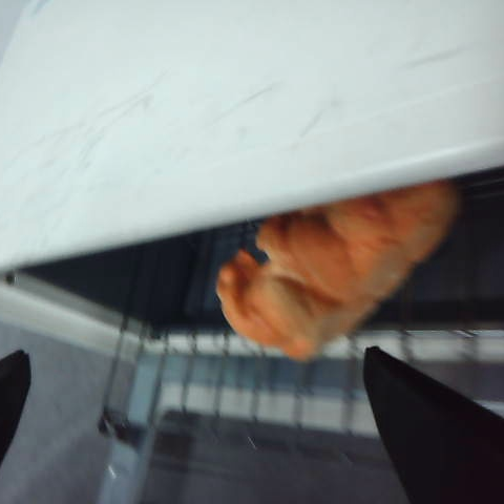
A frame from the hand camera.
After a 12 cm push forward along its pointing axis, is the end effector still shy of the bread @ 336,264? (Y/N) N.
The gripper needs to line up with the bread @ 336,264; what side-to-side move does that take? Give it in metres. It's 0.05 m right.
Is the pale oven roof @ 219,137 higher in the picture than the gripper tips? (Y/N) Y.
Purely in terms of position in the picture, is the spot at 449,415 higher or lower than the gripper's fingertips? The spot at 449,415 is lower in the picture.
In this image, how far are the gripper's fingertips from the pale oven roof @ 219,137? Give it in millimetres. Around 58 mm to the pale oven roof @ 219,137.
